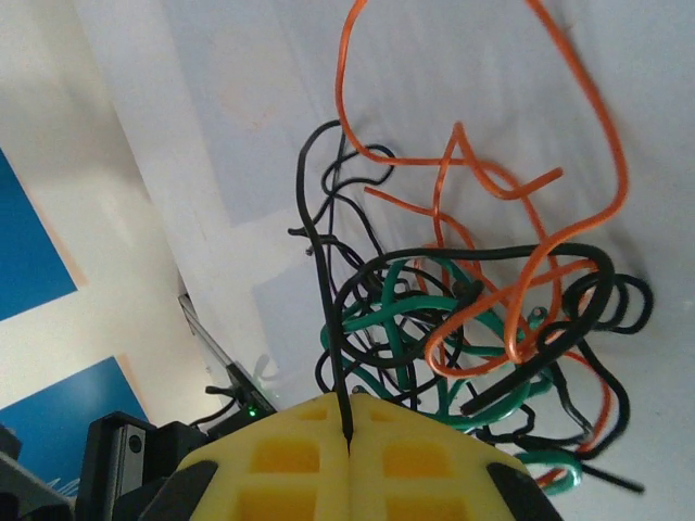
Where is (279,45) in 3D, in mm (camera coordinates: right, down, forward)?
(-26, -85, 166)

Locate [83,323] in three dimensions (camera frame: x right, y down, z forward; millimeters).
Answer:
(-394, 95, 636)

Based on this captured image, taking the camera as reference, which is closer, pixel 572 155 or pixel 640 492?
pixel 572 155

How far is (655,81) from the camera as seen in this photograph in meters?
0.075

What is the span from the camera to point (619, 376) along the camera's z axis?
0.343 ft

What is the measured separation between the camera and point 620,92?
3.15 inches

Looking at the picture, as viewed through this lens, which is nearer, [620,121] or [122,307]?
[620,121]

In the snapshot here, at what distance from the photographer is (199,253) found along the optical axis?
446 millimetres

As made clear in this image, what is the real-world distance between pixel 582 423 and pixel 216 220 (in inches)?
11.47

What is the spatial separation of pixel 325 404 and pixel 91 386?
0.727 m

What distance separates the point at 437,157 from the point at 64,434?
0.775 m

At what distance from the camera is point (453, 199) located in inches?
4.95

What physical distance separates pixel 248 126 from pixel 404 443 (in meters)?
0.190

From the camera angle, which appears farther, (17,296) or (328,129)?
(17,296)

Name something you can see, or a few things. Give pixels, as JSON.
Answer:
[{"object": "thin black cable", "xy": [331, 315]}]

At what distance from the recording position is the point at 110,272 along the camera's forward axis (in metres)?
0.639

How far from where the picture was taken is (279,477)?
0.060 metres

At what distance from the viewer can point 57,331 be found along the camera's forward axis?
61.7 centimetres
